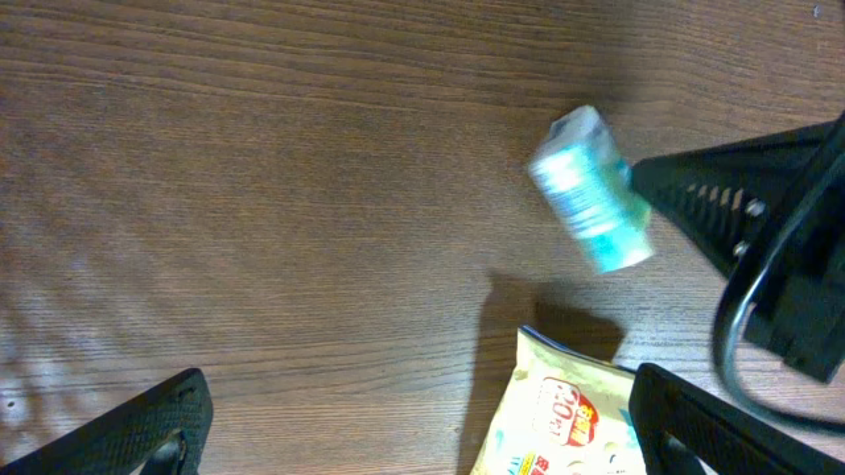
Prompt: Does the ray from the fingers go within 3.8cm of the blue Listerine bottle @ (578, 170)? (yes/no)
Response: no

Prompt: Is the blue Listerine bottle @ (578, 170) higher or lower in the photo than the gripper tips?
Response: higher

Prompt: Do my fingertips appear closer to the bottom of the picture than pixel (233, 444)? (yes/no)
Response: no

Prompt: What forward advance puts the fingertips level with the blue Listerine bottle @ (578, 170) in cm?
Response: 13.6cm

